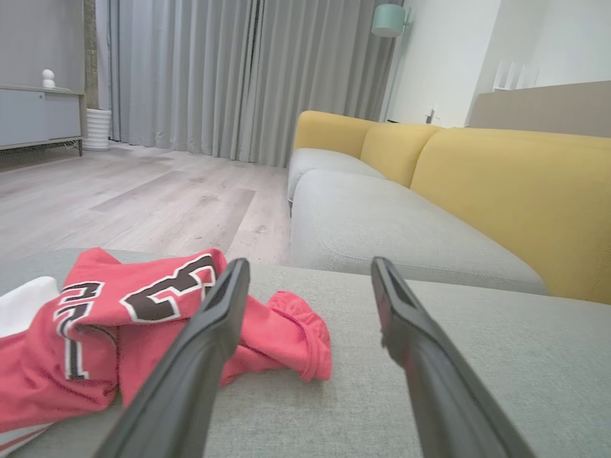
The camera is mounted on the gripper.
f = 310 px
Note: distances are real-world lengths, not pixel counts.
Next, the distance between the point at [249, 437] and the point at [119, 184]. About 214.6 centimetres.
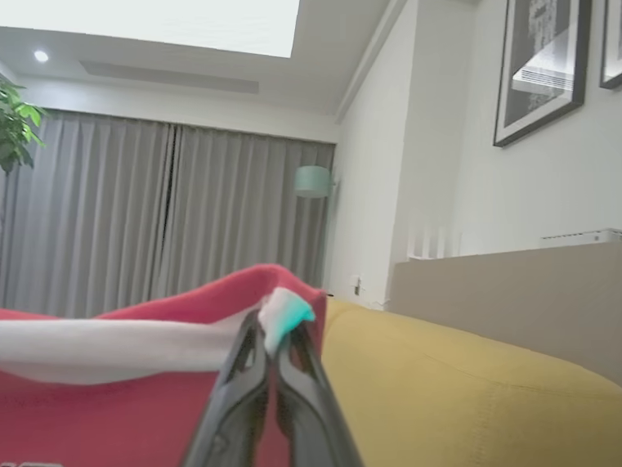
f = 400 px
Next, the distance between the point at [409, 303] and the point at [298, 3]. About 194.0 centimetres.
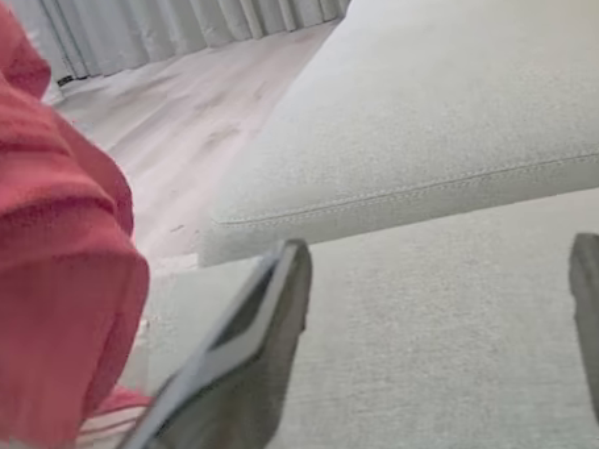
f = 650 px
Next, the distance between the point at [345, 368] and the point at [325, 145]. About 39.4 centimetres.
